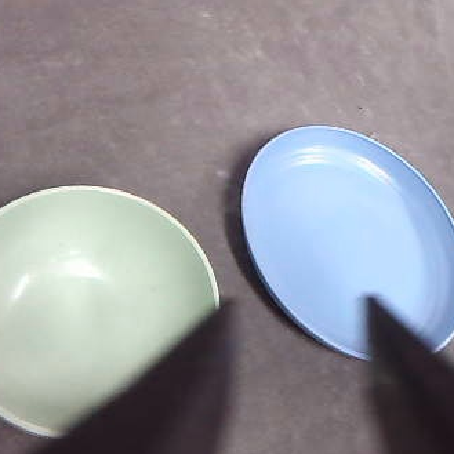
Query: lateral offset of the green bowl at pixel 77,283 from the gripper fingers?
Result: Left 13.6 centimetres
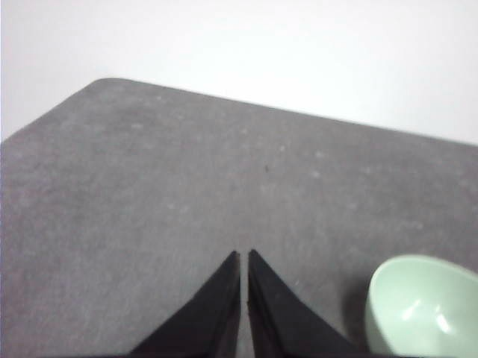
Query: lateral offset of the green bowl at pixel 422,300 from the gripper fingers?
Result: Right 15.7 centimetres
